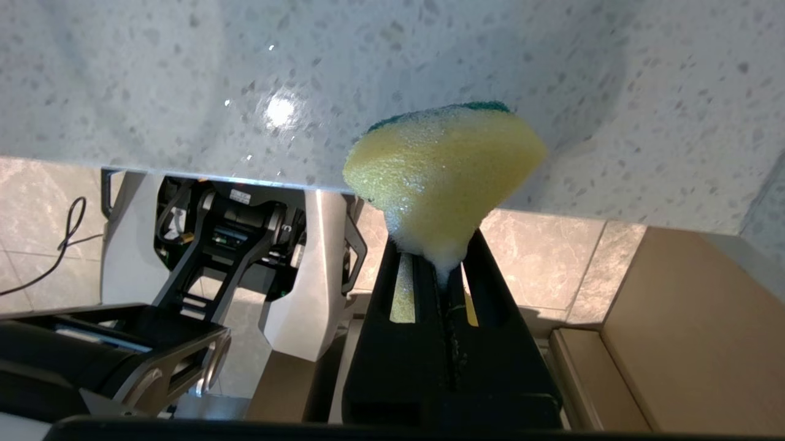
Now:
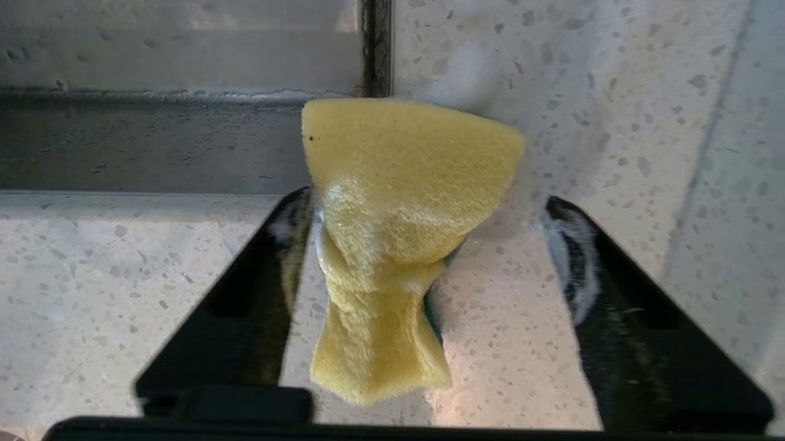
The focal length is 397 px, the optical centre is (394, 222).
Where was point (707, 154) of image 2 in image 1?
out of view
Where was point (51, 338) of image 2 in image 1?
[106, 29]
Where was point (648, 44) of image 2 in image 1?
out of view
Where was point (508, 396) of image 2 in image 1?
[630, 168]
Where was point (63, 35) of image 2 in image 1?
out of view
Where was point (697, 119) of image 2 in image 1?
out of view
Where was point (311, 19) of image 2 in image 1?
out of view
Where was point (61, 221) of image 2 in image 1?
out of view
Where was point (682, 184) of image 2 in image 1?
out of view
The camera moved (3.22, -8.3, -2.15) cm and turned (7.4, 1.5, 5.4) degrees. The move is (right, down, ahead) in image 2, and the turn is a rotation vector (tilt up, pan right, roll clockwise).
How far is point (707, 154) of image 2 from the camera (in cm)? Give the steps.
Same point in image 1: out of view, so can't triangulate
Depth by eye ≈ 12.8 cm
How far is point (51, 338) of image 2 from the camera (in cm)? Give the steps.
Same point in image 1: (106, 29)
Lens distortion: small
Corrected for the turn = (106, 29) rotated by (-7.4, -1.5, -5.4) degrees = (90, 113)
Shift in y = 113 − 338 = -225 px
Pixels from centre = 113 − 222 = -109 px
Depth = (focal length × move down − pixels from centre × move ahead) / shift = (397 × (-8.3) − (-109) × (-2.15)) / (-225) = (-3295.1 − 234.35) / (-225) = -3529.45 / (-225) = 15.7 cm
